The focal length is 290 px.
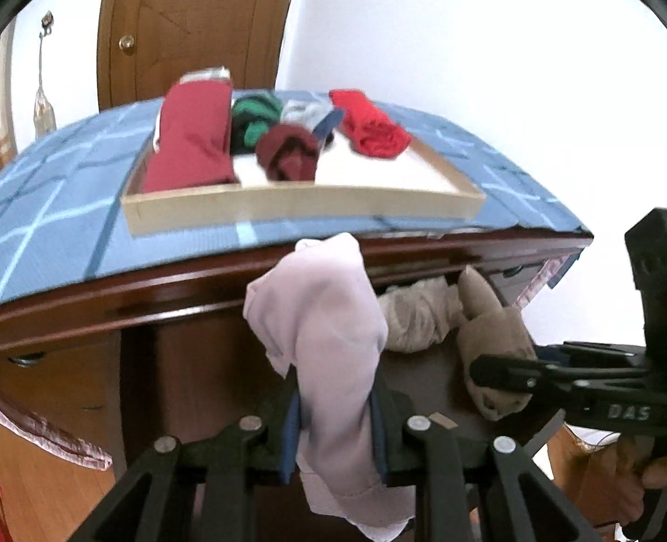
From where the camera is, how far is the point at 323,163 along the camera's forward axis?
0.259 metres

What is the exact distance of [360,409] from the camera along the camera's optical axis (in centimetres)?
9.3

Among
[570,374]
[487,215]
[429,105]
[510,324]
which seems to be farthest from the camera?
[429,105]

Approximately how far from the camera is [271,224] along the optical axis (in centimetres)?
17.4

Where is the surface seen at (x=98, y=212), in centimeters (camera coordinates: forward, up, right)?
(15.5, 4.8, -17.3)

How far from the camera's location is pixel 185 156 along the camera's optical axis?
0.146 m

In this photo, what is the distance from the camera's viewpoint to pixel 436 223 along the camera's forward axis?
0.718 feet

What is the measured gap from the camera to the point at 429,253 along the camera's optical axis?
211mm

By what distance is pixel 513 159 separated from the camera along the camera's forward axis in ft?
1.818

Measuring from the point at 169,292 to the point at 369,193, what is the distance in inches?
5.51

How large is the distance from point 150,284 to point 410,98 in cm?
87.7

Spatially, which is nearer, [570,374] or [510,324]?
[570,374]

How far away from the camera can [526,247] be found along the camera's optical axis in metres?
0.271

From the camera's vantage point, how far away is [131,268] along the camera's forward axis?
0.126 m

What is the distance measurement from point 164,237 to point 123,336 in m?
0.093

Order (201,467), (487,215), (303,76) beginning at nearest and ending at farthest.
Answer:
(201,467) < (487,215) < (303,76)

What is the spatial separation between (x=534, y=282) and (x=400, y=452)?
615mm

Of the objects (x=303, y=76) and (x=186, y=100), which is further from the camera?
(x=303, y=76)

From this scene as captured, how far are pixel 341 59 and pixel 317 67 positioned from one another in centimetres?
13.8

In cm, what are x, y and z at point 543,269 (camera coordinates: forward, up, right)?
(49.2, 1.5, 44.9)

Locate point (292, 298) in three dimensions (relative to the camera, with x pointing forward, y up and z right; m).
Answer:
(0.115, -0.011, -0.017)

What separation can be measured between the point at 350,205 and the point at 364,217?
0.016m

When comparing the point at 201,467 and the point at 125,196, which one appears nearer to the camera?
the point at 201,467
